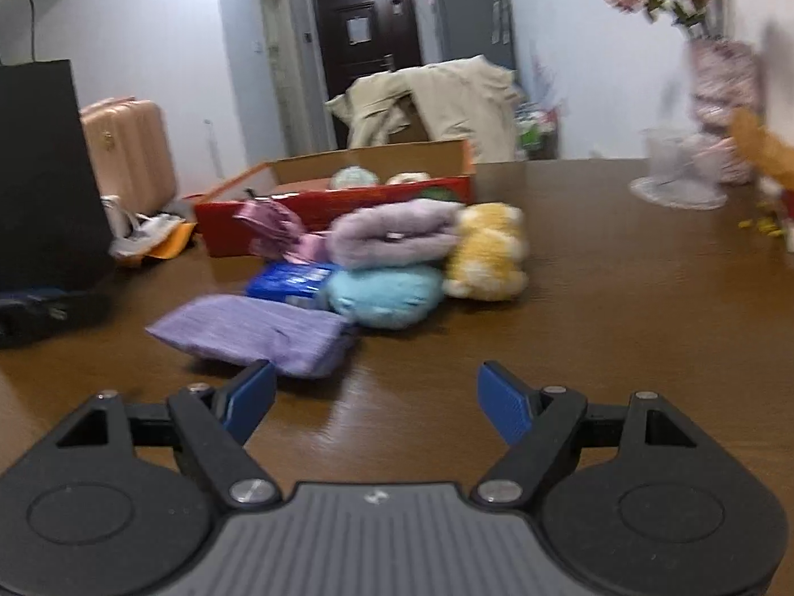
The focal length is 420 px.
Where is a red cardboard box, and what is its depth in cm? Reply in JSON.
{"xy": [332, 204], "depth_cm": 43.3}
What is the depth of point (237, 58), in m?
2.699
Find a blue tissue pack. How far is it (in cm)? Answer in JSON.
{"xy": [292, 283], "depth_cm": 34.8}
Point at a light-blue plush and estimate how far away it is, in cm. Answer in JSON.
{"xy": [385, 296], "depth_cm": 29.8}
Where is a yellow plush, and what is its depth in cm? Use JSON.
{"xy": [487, 250], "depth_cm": 30.7}
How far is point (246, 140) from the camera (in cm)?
289.4
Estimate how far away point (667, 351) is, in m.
0.234
